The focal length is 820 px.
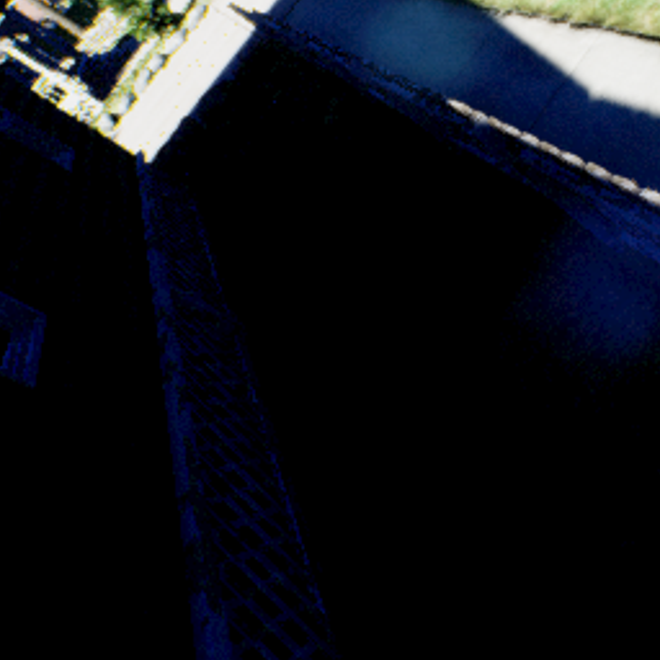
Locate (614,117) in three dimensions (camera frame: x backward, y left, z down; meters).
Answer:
(-5.11, -1.89, -1.40)

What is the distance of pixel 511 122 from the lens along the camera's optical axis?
622cm

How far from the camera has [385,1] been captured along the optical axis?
1054cm

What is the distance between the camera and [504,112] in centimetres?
640

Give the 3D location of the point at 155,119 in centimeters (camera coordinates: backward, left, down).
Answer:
(-2012, 396, -510)

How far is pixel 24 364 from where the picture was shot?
561 cm

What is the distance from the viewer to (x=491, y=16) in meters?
7.53

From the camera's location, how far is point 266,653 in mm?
4724

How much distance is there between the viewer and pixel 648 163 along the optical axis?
462 cm

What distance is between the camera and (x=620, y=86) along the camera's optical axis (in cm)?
522

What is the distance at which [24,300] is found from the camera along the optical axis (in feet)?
20.5
